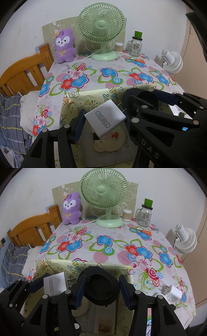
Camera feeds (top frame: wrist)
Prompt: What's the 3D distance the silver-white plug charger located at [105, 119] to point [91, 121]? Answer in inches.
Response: Approximately 0.7in.

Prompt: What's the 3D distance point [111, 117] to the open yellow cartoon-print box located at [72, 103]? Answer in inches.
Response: Approximately 3.2in.

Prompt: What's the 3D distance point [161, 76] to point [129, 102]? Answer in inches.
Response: Approximately 14.7in.

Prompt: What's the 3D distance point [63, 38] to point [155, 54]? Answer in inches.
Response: Approximately 34.6in.

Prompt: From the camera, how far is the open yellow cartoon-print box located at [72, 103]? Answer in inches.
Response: About 5.5in.

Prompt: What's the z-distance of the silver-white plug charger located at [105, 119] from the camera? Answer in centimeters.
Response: Roughly 9.6cm.

